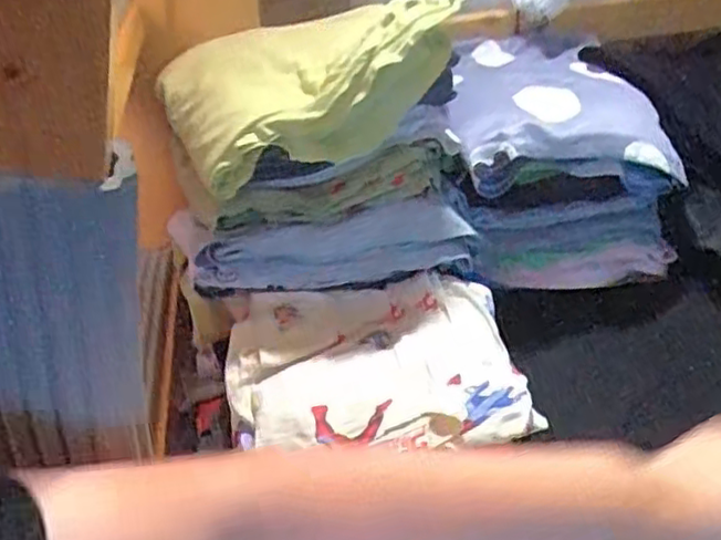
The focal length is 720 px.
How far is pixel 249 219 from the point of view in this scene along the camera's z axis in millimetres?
570

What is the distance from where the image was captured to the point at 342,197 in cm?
58.2

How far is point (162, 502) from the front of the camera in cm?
29.7

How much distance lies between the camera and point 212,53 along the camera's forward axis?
604 mm

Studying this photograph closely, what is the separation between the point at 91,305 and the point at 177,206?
0.394 meters

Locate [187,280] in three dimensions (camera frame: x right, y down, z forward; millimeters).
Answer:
(-165, 10, 689)

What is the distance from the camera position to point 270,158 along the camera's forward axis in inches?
20.96

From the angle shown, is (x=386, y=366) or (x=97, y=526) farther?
(x=386, y=366)

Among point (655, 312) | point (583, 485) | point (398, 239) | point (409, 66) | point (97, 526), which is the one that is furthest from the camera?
point (655, 312)

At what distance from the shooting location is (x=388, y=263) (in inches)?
23.96

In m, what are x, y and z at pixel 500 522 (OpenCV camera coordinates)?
(0.066, 0.119, 0.341)

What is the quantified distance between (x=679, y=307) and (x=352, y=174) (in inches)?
12.94

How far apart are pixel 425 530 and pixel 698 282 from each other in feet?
1.483

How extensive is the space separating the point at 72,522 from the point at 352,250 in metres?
0.358

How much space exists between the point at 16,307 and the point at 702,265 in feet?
1.949

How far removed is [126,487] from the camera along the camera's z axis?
0.295 meters

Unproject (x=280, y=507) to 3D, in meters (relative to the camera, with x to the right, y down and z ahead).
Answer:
(-0.035, 0.103, 0.316)

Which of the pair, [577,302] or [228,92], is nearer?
[228,92]

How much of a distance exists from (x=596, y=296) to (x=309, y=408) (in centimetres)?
31.6

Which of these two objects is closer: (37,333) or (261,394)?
(37,333)

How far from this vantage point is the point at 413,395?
518mm

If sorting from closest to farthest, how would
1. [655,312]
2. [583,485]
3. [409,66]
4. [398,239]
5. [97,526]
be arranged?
[97,526] < [583,485] < [409,66] < [398,239] < [655,312]

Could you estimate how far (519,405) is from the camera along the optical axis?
1.677 ft
